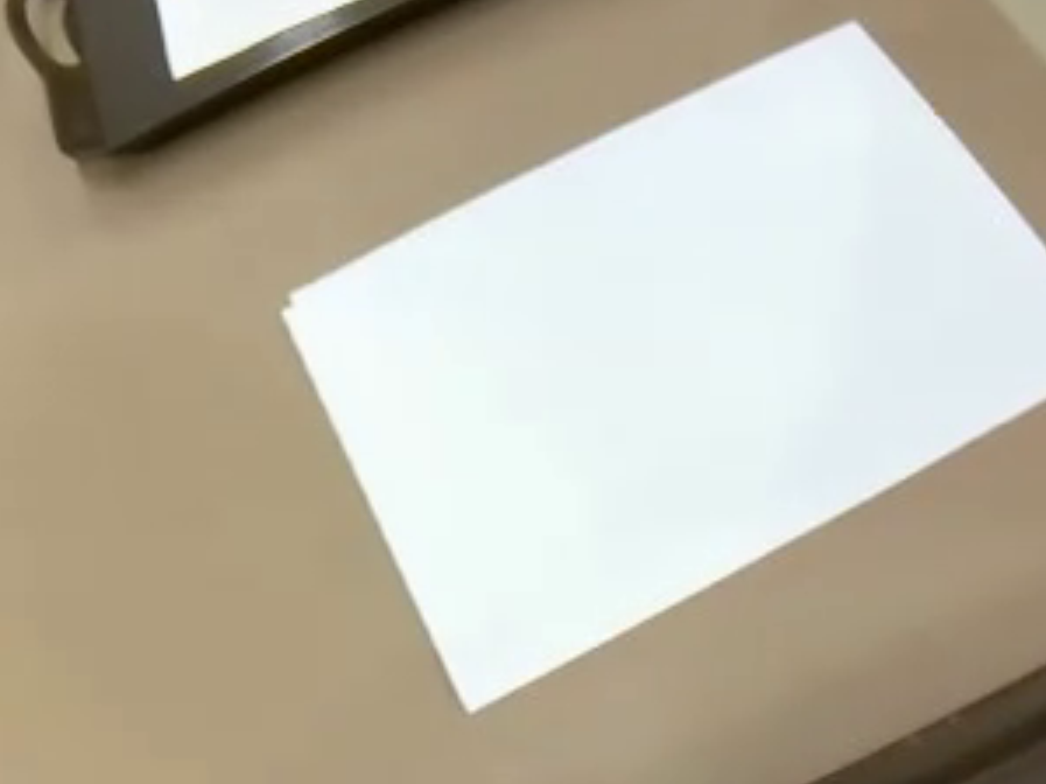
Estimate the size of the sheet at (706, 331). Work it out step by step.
True size ~ 30.0 cm
Opposite edges: (371, 509), (993, 179)
Apparent size = sqrt((993 - 371)**2 + (509 - 179)**2) = 704 px
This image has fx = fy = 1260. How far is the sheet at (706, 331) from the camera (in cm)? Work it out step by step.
Depth = focal length * true size / apparent size = 1260 * 30.0 / 704 = 53.7 cm
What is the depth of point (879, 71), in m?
0.54
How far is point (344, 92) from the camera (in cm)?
60.2
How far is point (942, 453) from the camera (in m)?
0.47
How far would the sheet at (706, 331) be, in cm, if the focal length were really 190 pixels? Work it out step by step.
Depth = focal length * true size / apparent size = 190 * 30.0 / 704 = 8.1 cm
